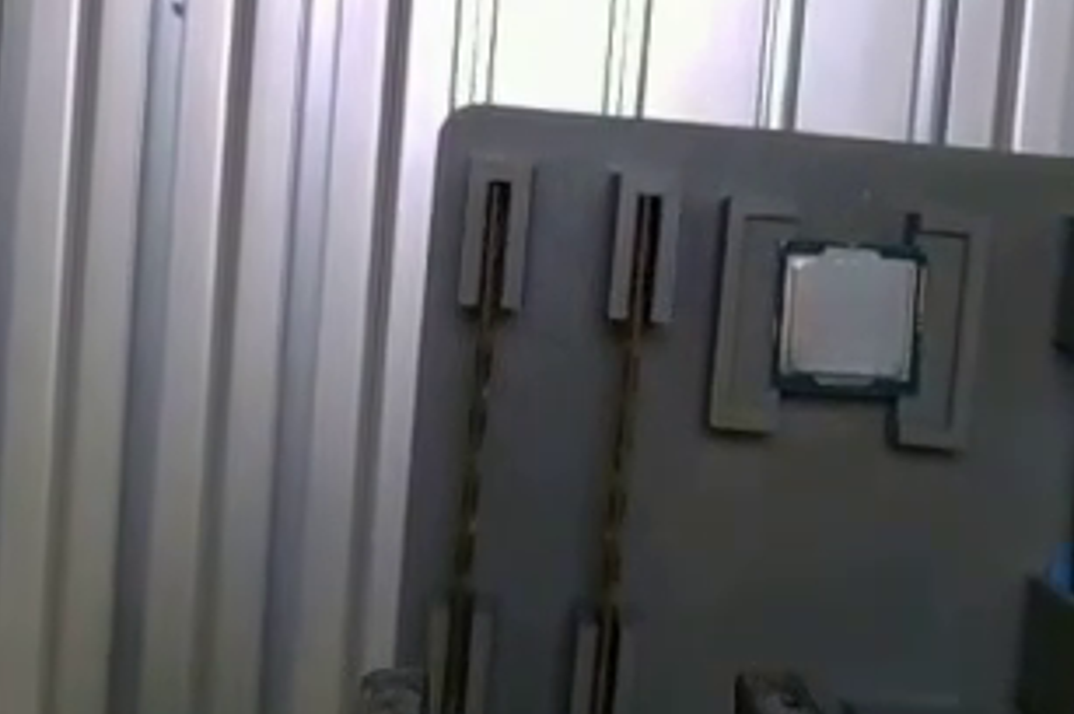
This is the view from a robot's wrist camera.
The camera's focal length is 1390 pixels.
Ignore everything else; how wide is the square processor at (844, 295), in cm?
3.4 centimeters
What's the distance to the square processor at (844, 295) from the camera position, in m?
0.337 meters
